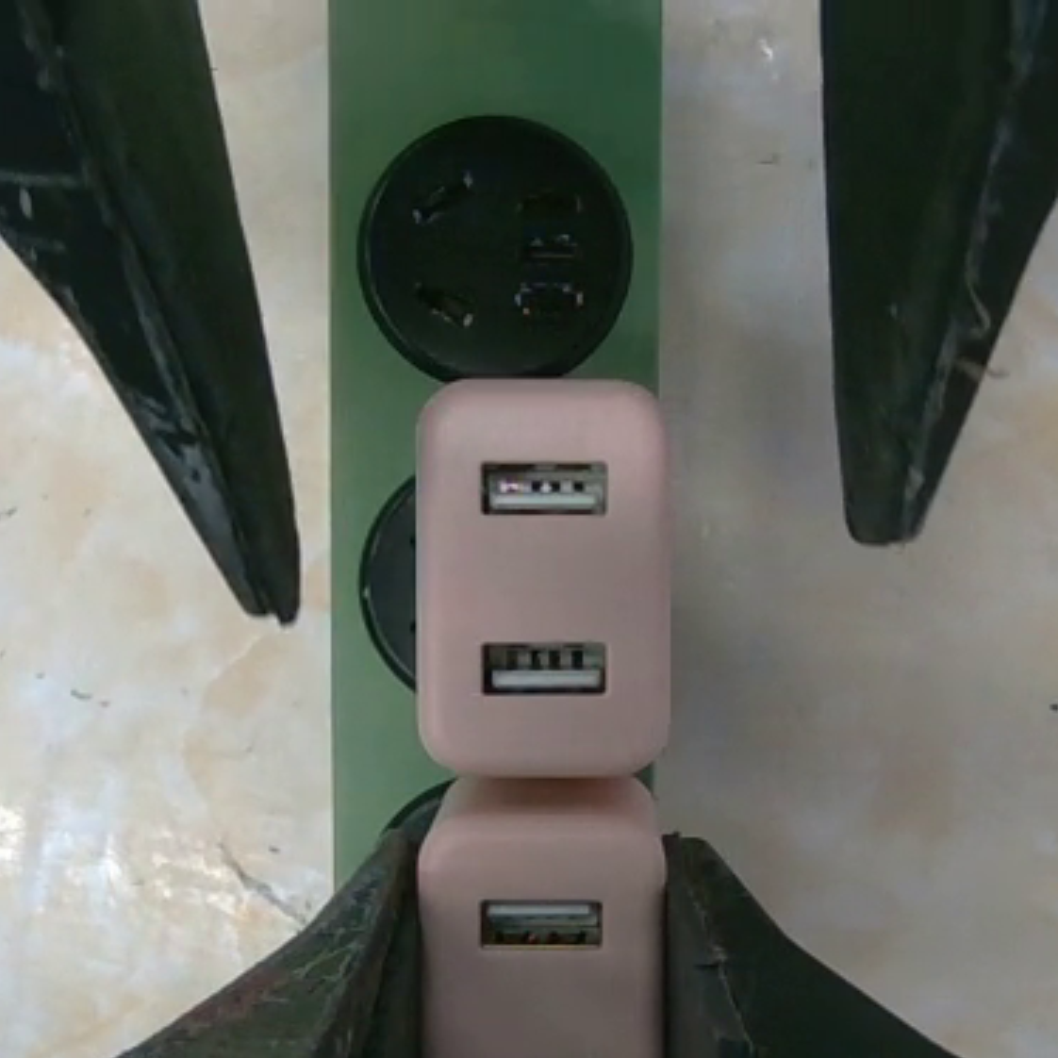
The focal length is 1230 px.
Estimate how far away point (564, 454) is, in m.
0.121
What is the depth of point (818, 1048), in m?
0.082
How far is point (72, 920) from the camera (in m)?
0.203
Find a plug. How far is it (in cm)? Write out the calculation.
Pixel: (544, 629)
Edge pixels: (541, 383), (541, 776)
Apparent size = 776 - 383 = 393 px
Real size ~ 3.9 cm
Distance = focal length * real size / apparent size = 1230 * 3.9 / 393 = 12.2 cm
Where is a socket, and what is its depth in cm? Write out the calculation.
Pixel: (496, 233)
Edge pixels: (361, 253), (630, 240)
Apparent size = sqrt((630 - 361)**2 + (253 - 240)**2) = 269 px
Real size ~ 3.6 cm
Distance = focal length * real size / apparent size = 1230 * 3.6 / 269 = 16.5 cm
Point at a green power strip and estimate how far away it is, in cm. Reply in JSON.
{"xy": [437, 57], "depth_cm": 16.4}
